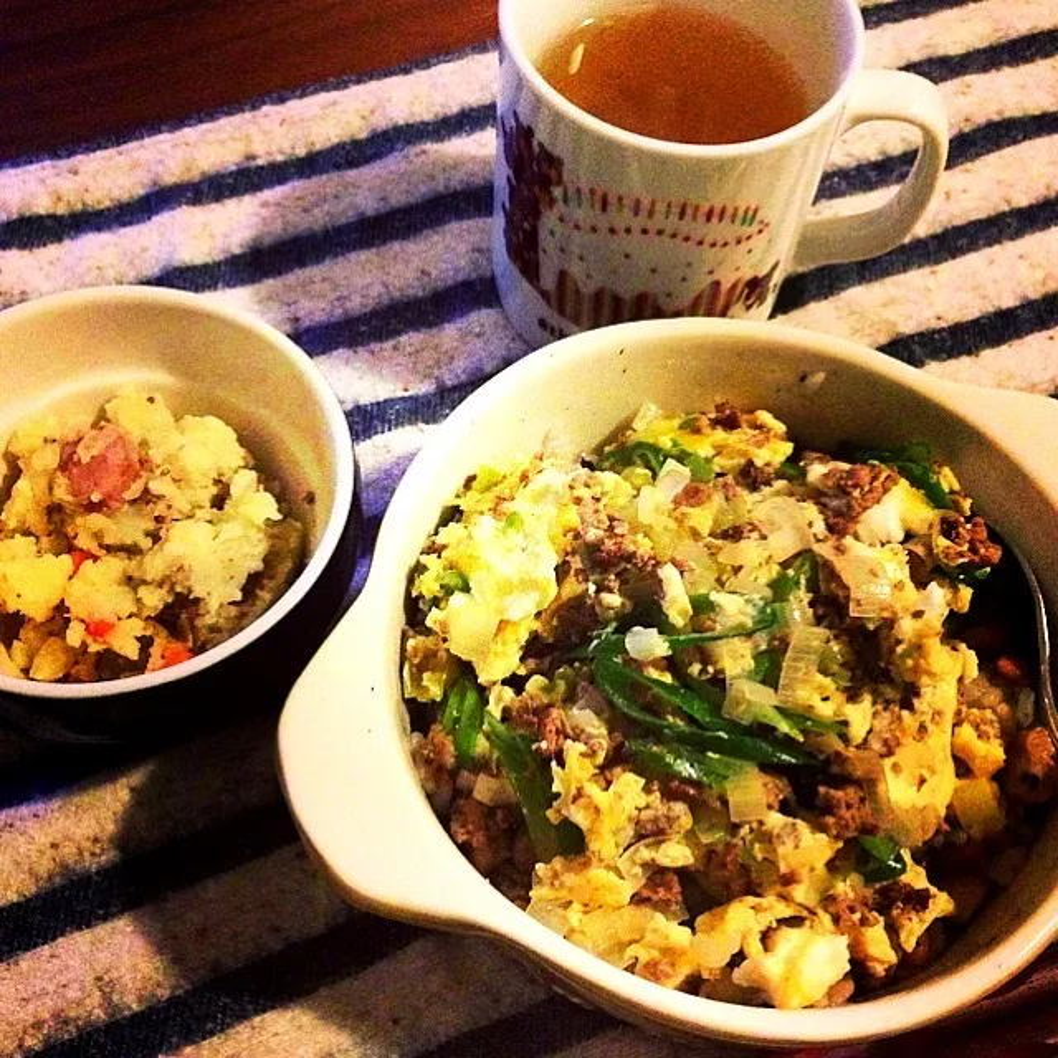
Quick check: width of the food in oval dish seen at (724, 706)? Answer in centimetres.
~15.0 cm
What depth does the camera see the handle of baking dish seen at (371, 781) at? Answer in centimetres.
~37.7 cm
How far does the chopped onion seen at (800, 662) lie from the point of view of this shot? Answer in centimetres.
~40.0 cm
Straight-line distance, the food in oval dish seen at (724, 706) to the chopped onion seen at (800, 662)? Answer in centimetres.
~2.0 cm
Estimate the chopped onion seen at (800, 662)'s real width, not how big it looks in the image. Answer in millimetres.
~8 mm
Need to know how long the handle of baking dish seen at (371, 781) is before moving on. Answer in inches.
~2.4 in
